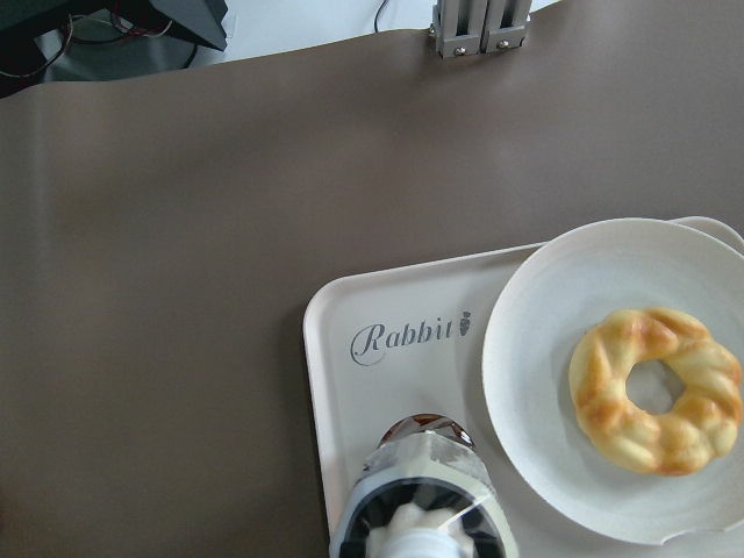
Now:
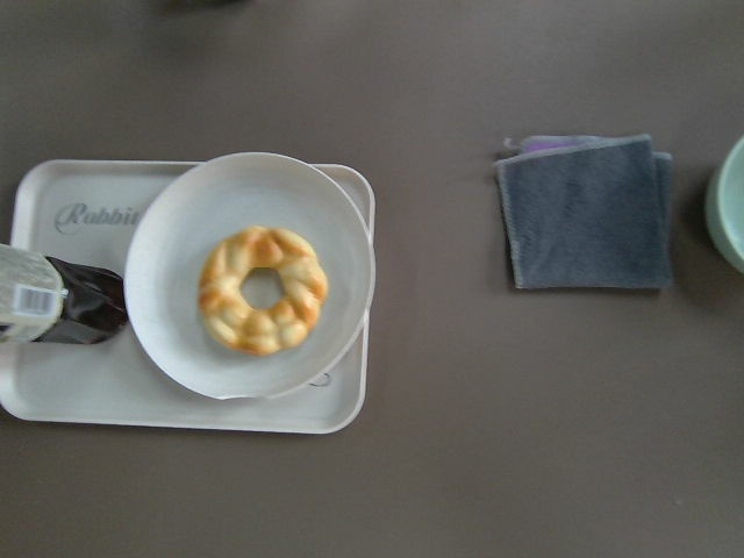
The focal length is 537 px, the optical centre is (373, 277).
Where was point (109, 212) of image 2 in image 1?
[415, 328]
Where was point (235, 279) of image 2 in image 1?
[622, 382]
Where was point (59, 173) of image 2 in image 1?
[343, 294]
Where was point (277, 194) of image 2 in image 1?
[627, 266]
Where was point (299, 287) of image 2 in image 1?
[717, 377]
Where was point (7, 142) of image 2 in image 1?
[266, 269]
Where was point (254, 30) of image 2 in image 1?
[528, 86]
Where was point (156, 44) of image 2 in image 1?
[417, 124]
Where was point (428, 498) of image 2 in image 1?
out of view
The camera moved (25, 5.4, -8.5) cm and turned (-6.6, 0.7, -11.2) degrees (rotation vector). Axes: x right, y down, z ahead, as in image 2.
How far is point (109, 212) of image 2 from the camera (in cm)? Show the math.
Match in image 1: (415, 328)
Lens distortion: small
With the camera's turn undone = (415, 328) rotated by (6.6, -0.7, 11.2) degrees = (404, 273)
Shift in x = 404 - 109 = 295 px
Pixels from centre = 404 - 373 = 31 px
Depth = (focal length · move right - pixels from centre · move ahead) / shift = (537 · 25 - 31 · (-8.5)) / 295 = (13425 - (-263.5)) / 295 = 13688.5 / 295 = 46.4 cm
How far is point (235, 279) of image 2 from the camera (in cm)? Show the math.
Match in image 1: (622, 382)
Lens distortion: small
With the camera's turn undone = (622, 382) rotated by (6.6, -0.7, 11.2) degrees = (591, 363)
Shift in x = 591 - 235 = 356 px
Pixels from centre = 591 - 373 = 218 px
Depth = (focal length · move right - pixels from centre · move ahead) / shift = (537 · 25 - 218 · (-8.5)) / 356 = (13425 - (-1853)) / 356 = 15278 / 356 = 42.9 cm
